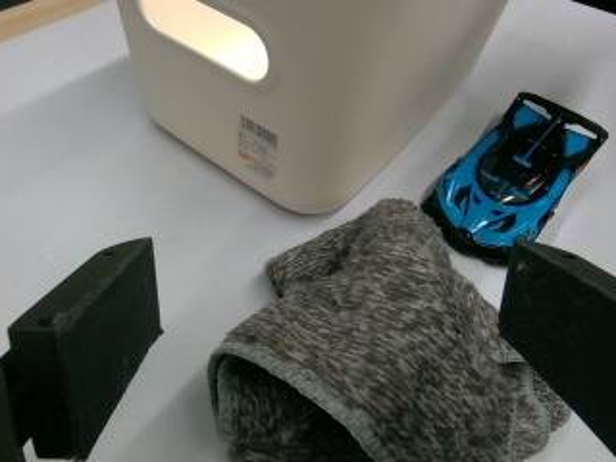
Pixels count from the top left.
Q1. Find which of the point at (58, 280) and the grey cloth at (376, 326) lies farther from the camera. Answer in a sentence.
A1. Comparing the grey cloth at (376, 326) and the point at (58, 280), the more distant object is the point at (58, 280).

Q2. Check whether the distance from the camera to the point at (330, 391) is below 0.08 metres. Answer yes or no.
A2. No.

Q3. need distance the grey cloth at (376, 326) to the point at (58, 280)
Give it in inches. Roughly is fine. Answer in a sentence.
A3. Taking depth into account, the grey cloth at (376, 326) and the point at (58, 280) are 7 inches apart.

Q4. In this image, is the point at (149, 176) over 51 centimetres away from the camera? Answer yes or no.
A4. No.

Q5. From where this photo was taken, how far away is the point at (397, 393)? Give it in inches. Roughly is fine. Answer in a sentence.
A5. The distance from the camera to the point at (397, 393) is 5 inches.

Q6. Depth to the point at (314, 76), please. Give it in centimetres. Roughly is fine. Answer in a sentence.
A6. Measured from the camera, the point at (314, 76) is 18 centimetres away.

